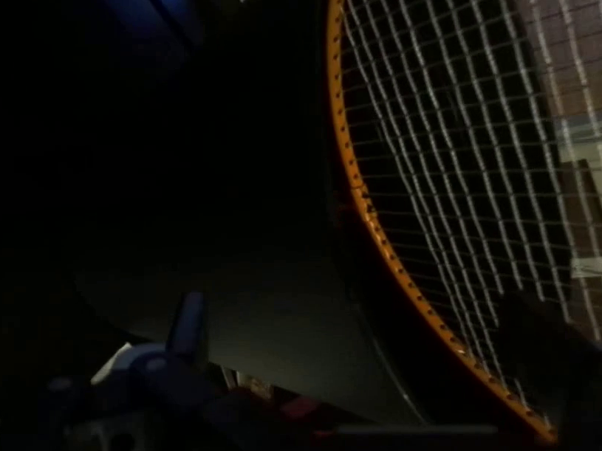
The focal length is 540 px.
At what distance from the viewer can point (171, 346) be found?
122mm

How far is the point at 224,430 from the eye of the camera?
8.5 cm

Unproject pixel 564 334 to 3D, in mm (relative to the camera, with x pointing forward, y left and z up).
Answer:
(134, -62, -26)

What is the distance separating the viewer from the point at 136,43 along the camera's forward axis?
1.481ft

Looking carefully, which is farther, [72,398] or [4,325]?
[4,325]

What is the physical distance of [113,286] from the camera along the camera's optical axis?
339mm

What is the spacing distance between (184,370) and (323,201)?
9.2cm

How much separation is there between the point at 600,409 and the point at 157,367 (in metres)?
0.081

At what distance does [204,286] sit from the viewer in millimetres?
257

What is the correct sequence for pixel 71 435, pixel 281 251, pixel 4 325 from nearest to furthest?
pixel 71 435 < pixel 281 251 < pixel 4 325

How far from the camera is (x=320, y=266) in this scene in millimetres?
195

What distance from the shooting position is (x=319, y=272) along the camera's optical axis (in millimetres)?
197

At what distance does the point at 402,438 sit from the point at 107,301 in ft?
1.006

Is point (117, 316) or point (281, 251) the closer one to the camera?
point (281, 251)

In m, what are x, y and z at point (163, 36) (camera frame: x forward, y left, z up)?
(0.478, 0.123, 0.168)

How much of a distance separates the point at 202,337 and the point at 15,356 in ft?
0.895

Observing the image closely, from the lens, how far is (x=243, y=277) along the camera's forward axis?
0.232m

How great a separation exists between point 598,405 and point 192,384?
2.85 inches

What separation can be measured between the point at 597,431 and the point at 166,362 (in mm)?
79

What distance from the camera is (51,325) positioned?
0.363 m

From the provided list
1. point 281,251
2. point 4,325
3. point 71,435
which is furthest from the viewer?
point 4,325

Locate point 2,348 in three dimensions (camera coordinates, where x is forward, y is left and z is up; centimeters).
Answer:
(33.5, 19.4, -8.0)
